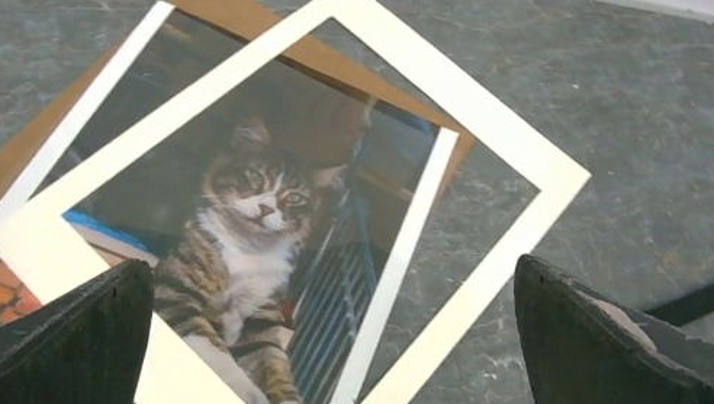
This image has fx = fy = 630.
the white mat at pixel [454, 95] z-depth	584 millimeters
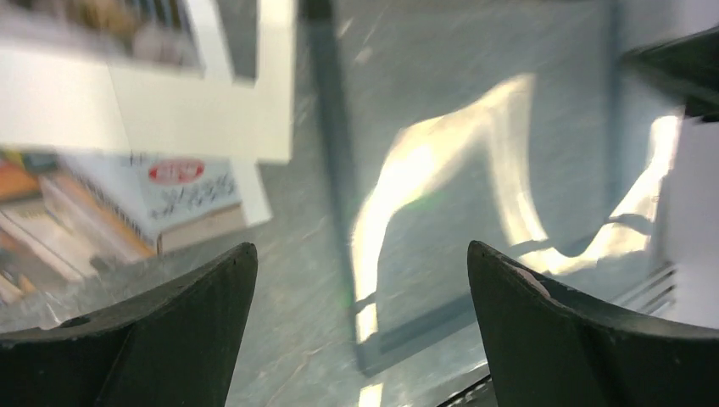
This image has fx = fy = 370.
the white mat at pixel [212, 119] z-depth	227 millimeters
